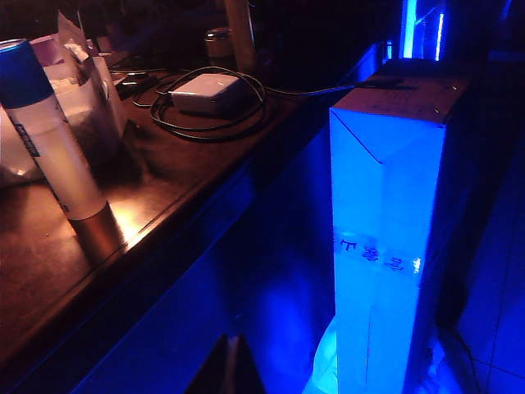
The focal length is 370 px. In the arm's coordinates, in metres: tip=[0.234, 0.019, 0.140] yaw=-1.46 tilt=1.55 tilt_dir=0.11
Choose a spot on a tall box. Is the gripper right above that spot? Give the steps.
Tall box: pixel (393, 238)
Spot straight below the gripper: below the picture
Gap right in the picture ≈ 0.121 m
Gap up in the picture ≈ 0.279 m
Picture right, in the arm's axes = (cos(yaw), sin(yaw)) = (cos(-1.46), sin(-1.46)) = (0.111, -0.994)
Picture up, in the arm's axes = (-sin(yaw), cos(yaw)) = (0.994, 0.111)
Move = gap right × picture right + gap up × picture up = 0.121 × (0.111, -0.994) + 0.279 × (0.994, 0.111) = (0.291, -0.089) m
Target = tip + move = (0.234, 0.019) + (0.291, -0.089) = (0.525, -0.070) m
Length of the move = √(0.291² + (-0.089)²) = 0.304 m
Lined up (within 0.02 m)? 0.304 ≥ 0.02, so no
